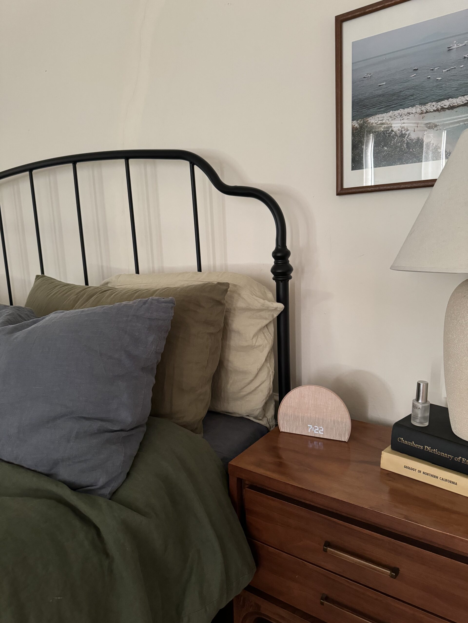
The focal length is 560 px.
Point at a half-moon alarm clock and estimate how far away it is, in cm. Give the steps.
Position in the image: (314, 414)
Opposite edges: (279, 405), (350, 422)
Size in the image = √((350 − 279)² + (422 − 405)²) = 73 px
True size ≈ 17.3 cm
Distance from the camera = focal length × true size ÷ size in the image = 560 × 17.3 ÷ 73 = 132.7 cm
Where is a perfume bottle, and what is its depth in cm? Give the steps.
Position in the image: (420, 405)
Opposite edges: (419, 425), (422, 380)
Size in the image = √((422 − 419)² + (425 − 380)²) = 45 px
True size ≈ 9.4 cm
Distance from the camera = focal length × true size ÷ size in the image = 560 × 9.4 ÷ 45 = 117.0 cm
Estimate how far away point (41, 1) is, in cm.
190.4
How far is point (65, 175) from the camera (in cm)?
197.5
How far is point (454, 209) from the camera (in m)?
0.993
